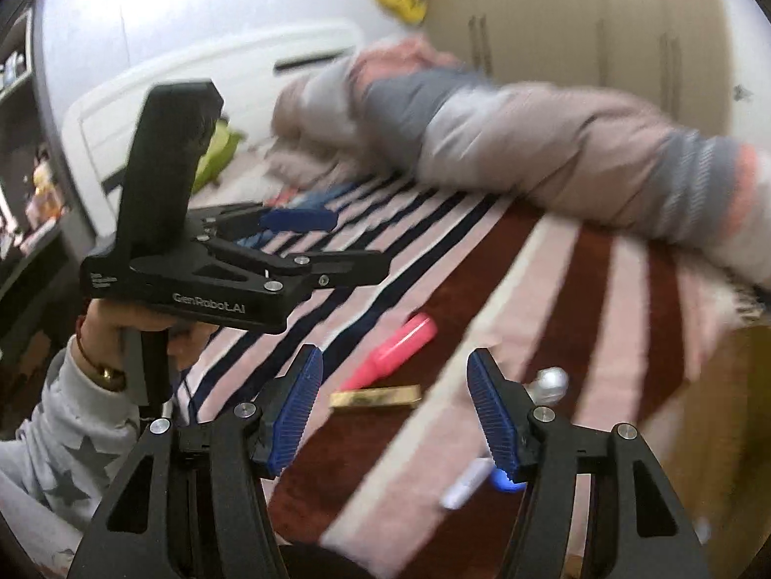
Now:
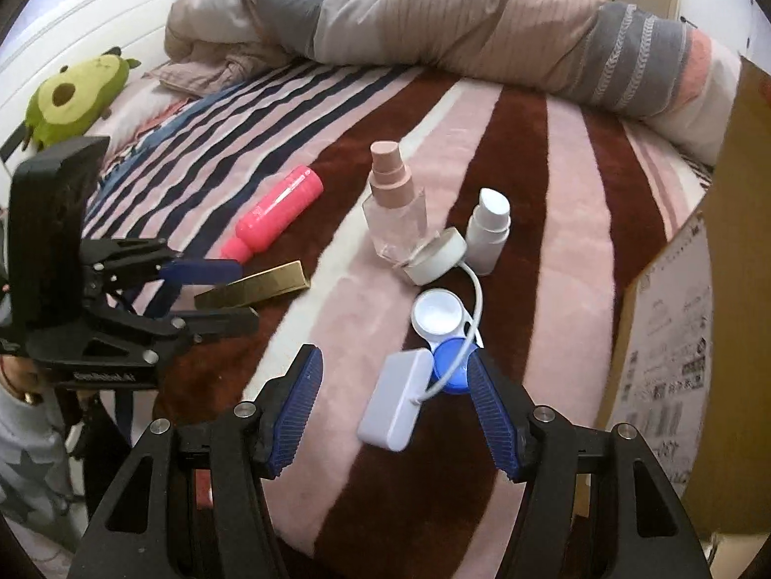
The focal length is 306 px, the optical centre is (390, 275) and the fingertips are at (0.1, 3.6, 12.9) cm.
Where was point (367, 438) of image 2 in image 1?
[447, 511]
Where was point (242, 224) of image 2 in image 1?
[372, 355]
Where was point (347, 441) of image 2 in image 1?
[434, 512]
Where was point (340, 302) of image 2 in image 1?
[441, 423]
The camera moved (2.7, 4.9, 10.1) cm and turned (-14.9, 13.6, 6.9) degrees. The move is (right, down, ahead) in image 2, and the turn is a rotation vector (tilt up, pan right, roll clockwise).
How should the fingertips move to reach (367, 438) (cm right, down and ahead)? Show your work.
Match in image 1: (447, 511)
Lens distortion: too large to triangulate
Depth by eye ≈ 13.7 cm
Right of the camera ≈ -1.2 cm
Down from the camera ≈ 8.1 cm
Offset = (right, down, depth) - fingertips = (-1.2, 8.1, 13.7) - (0.1, 3.6, 12.9) = (-1.3, 4.5, 0.8) cm
Between the fingers? no
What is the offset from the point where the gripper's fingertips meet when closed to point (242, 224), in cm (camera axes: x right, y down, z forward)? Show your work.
Match in image 1: (372, 355)
Lens distortion: too large to triangulate
Depth by eye ≈ 21.6 cm
Right of the camera ≈ -11.6 cm
Down from the camera ≈ -4.0 cm
Offset = (right, down, depth) - fingertips = (-11.6, -4.0, 21.6) - (0.1, 3.6, 12.9) = (-11.7, -7.6, 8.7) cm
Between the fingers? no
